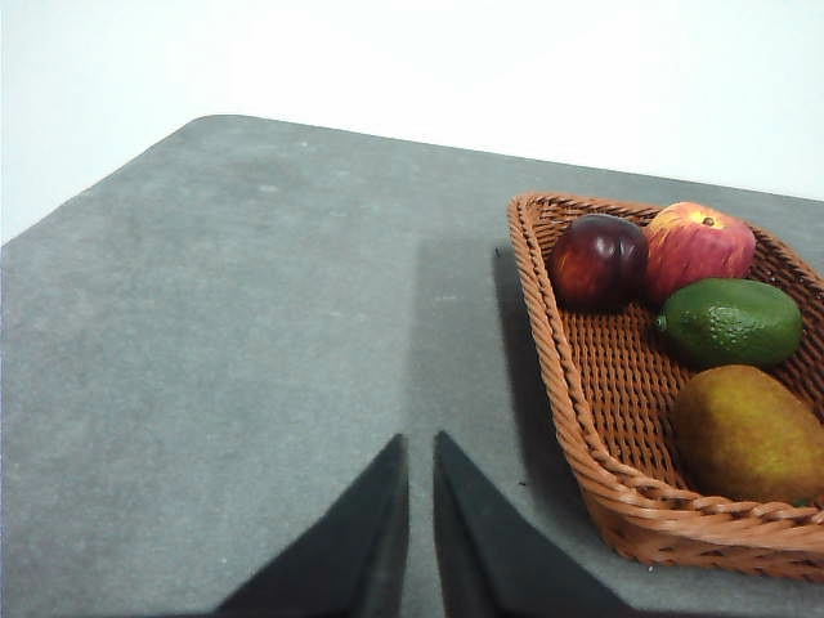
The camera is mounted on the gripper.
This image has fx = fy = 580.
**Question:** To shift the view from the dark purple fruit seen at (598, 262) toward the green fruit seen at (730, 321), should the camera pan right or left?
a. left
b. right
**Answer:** b

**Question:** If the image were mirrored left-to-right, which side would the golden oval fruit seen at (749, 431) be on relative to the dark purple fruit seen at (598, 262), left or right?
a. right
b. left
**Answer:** b

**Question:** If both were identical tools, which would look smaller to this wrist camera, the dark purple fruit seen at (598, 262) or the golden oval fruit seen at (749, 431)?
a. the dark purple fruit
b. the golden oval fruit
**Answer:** a

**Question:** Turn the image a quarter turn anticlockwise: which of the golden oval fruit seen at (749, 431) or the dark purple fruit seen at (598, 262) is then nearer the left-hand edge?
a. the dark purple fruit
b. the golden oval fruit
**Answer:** a

